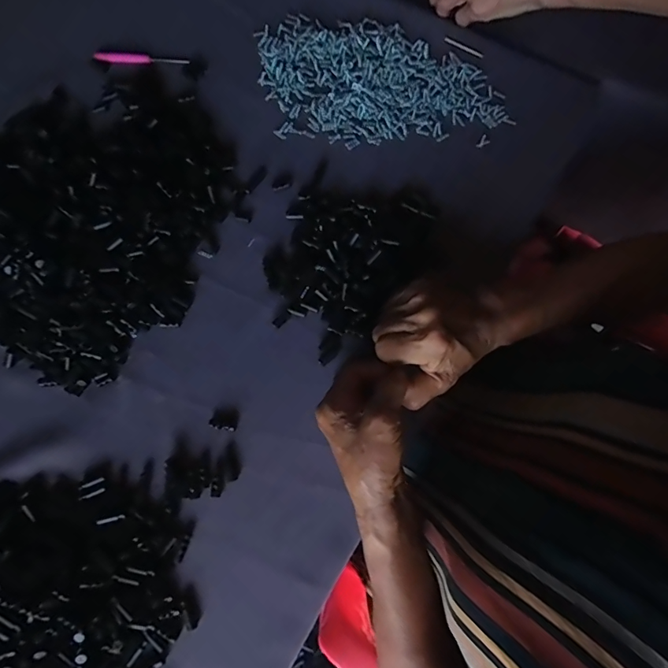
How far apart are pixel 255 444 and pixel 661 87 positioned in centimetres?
55.6

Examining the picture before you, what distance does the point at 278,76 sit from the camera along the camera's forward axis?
1.566ft

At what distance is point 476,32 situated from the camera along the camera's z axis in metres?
0.479

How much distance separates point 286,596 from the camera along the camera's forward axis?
383 millimetres

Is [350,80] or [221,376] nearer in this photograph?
[221,376]

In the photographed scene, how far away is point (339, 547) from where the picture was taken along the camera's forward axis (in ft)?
1.275

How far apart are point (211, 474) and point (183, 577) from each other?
8.8 cm

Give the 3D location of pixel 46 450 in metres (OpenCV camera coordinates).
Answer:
(-0.266, 0.108, 0.410)

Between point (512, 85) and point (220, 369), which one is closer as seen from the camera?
point (220, 369)

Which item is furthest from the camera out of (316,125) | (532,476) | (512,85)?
(512,85)

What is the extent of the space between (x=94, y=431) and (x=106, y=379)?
0.049 m

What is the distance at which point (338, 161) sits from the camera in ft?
1.491

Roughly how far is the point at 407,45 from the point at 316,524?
49.9 cm

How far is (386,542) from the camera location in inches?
12.11

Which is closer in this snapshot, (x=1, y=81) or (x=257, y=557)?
(x=257, y=557)

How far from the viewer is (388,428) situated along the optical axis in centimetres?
30.7

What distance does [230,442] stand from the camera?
403mm

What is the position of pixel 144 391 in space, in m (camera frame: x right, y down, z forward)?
(-0.179, 0.054, 0.417)

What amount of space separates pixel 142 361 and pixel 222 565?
0.199m

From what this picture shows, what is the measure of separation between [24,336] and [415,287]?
359mm

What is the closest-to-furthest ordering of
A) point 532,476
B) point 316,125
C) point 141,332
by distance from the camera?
1. point 532,476
2. point 141,332
3. point 316,125

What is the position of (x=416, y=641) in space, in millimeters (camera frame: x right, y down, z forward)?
(58, 215, 309)

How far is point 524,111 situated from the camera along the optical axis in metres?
0.554
